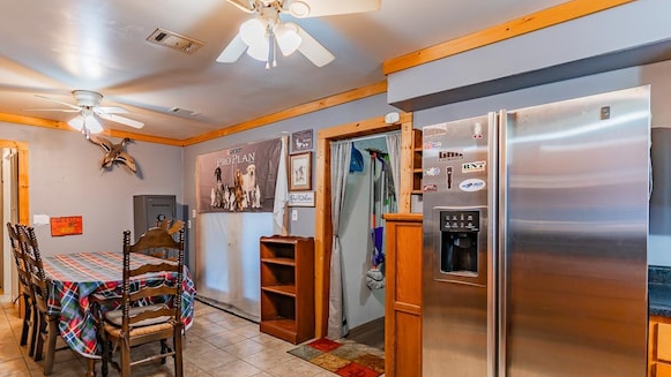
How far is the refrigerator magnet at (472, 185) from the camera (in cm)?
187.4
